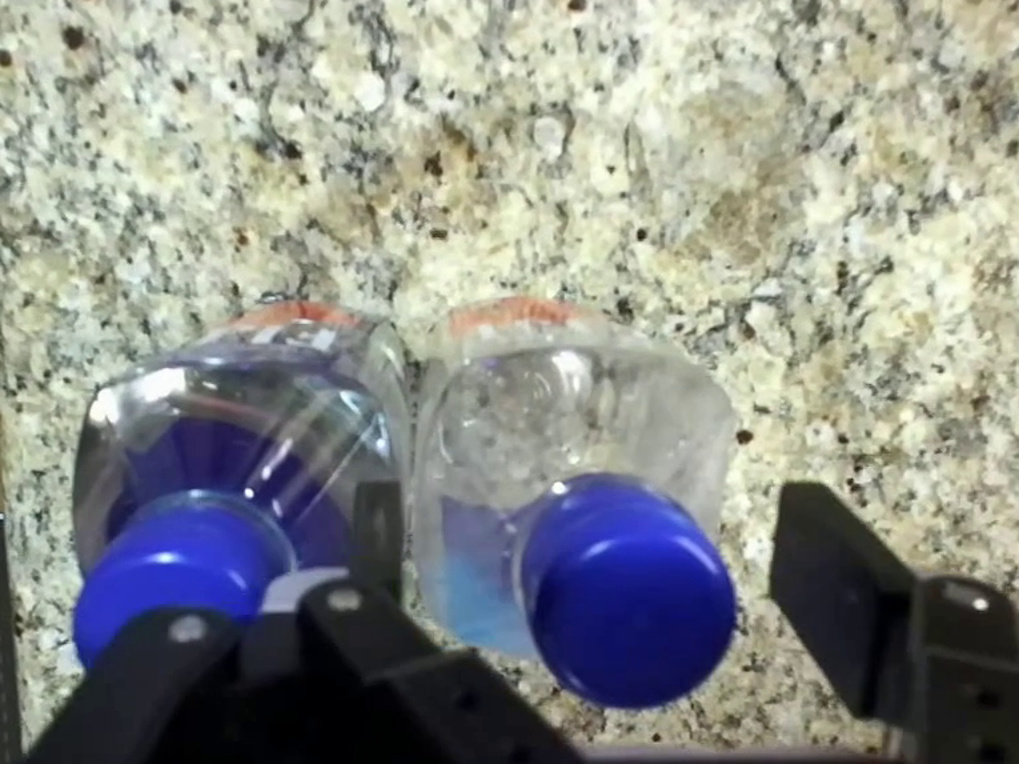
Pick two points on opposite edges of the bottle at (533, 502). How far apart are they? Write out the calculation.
Real size ≈ 5.6 cm
Edges: (413, 502), (719, 502)
Apparent size = 719 − 413 = 306 px
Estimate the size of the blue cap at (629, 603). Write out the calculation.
Real size ≈ 3.4 cm
Edges: (545, 506), (698, 683)
Apparent size = √((698 − 545)² + (683 − 506)²) = 234 px
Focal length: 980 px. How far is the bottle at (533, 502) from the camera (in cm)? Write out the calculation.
Distance = focal length × real size / apparent size = 980 × 5.6 / 306 = 17.9 cm
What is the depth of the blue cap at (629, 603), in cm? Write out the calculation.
Distance = focal length × real size / apparent size = 980 × 3.4 / 234 = 14.2 cm
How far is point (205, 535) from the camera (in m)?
0.141
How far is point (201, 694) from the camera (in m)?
0.110
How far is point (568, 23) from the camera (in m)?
0.288
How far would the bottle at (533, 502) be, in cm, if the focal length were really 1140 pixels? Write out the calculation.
Distance = focal length × real size / apparent size = 1140 × 5.6 / 306 = 20.9 cm
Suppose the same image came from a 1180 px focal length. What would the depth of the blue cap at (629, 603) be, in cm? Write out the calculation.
Distance = focal length × real size / apparent size = 1180 × 3.4 / 234 = 17.1 cm
